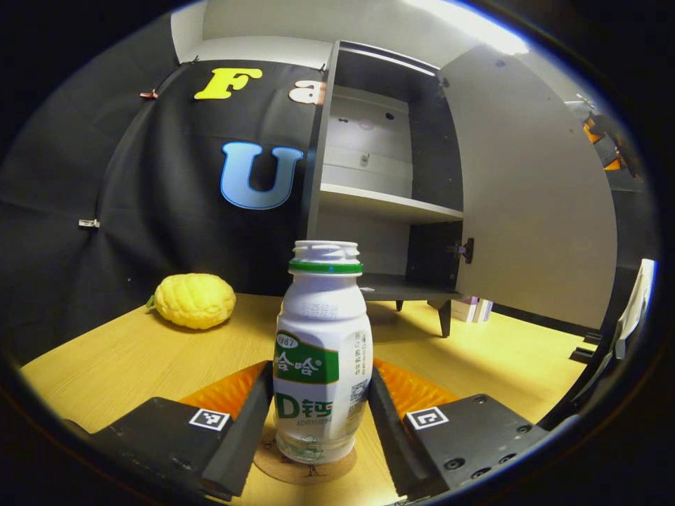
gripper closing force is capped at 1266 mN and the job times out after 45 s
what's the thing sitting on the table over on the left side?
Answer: it's a bumpy yellow fruit or vegetable, maybe a squash or melon.
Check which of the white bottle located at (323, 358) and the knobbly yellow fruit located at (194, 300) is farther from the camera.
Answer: The knobbly yellow fruit
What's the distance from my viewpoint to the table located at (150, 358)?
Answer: 8.9 in
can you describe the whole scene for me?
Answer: a gripper with black and orange fingers is around a white plastic bottle with a green label, over a light wooden table. behind it there's an open cabinet with a shelf, and a bumpy yellow fruit sits off to the left. a black cloth with colorful letters on it hangs at the back.
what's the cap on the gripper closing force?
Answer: it's capped at 1266 mN.
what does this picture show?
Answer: a wide-angle view of a gripper at a white bottle on a wooden table, with an open cabinet and a black cloth backdrop behind.
